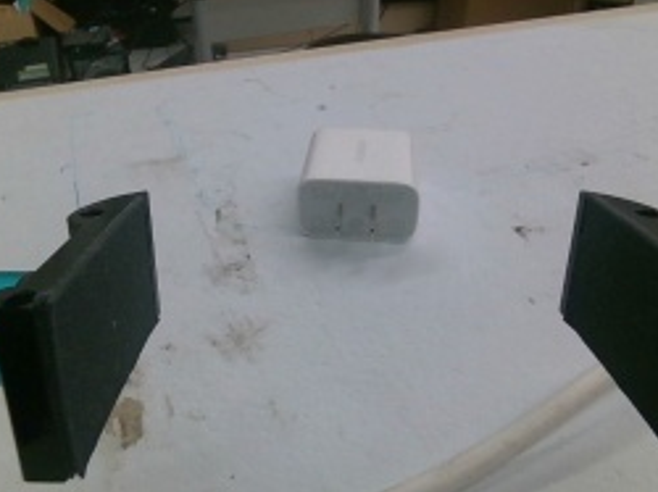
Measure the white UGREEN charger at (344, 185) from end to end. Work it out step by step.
Real size ≈ 4.3 cm
Edge pixels: (301, 185), (414, 185)
Apparent size = 414 − 301 = 113 px
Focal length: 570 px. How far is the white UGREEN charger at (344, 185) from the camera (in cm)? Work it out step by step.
Depth = focal length × real size ÷ apparent size = 570 × 4.3 ÷ 113 = 21.7 cm
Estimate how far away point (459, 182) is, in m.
0.271
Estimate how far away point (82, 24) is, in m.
2.533
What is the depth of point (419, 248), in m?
0.229
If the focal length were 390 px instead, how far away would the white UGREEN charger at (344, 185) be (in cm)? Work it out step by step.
Depth = focal length × real size ÷ apparent size = 390 × 4.3 ÷ 113 = 14.8 cm
